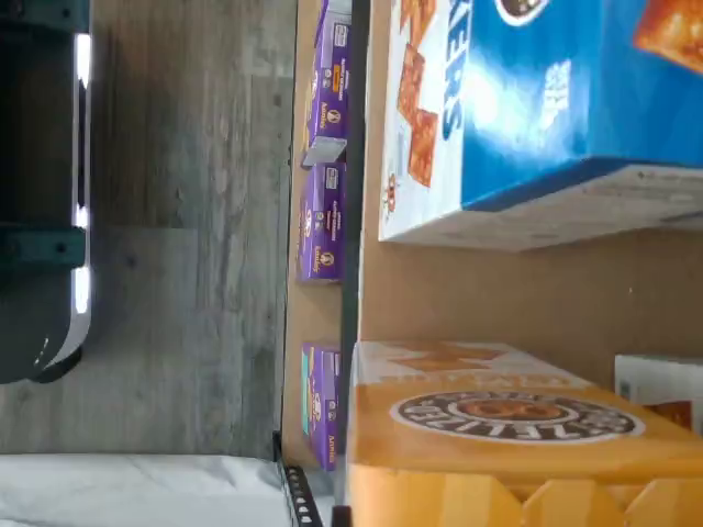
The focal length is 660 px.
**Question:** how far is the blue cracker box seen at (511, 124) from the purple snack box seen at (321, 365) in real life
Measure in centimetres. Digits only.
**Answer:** 64.8

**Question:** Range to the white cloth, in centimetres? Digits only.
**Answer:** 94.5

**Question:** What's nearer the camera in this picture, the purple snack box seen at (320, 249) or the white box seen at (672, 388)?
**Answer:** white box

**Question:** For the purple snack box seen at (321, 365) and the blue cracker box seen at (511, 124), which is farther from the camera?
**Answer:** purple snack box

